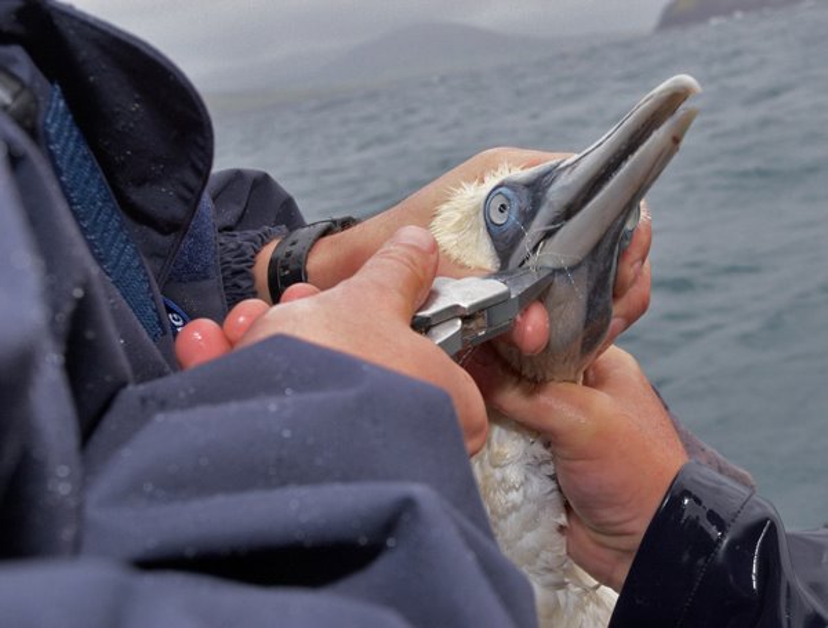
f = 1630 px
| the watch located at (298, 253) or the pliers located at (478, 307) in front | the pliers |
